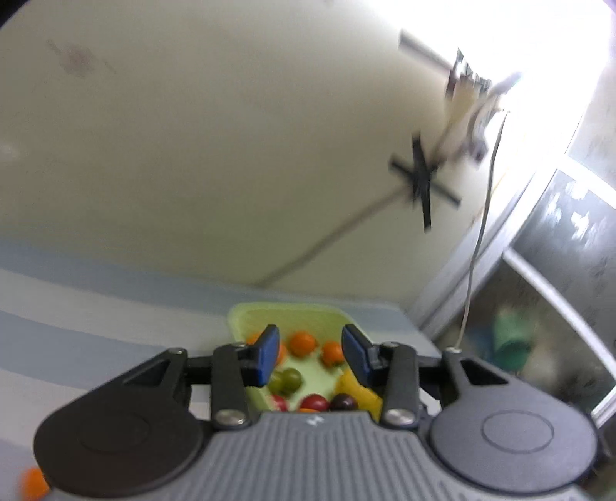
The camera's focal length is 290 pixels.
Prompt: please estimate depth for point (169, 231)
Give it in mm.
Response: Maybe 307 millimetres.

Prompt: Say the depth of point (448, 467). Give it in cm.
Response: Looks like 4.2 centimetres.

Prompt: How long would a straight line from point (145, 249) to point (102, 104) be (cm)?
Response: It's about 17.9 centimetres.

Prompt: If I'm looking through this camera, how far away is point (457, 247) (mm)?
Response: Around 614 millimetres.

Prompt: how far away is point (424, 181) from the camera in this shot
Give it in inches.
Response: About 16.9 inches from the camera.

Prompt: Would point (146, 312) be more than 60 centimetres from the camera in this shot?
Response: No

